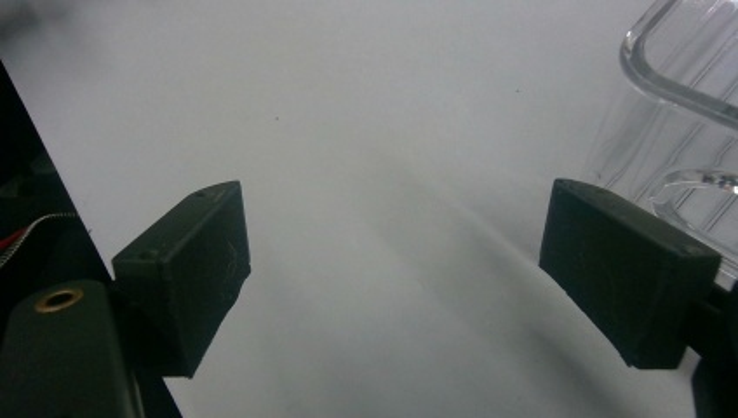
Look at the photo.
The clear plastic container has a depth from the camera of 127 millimetres.
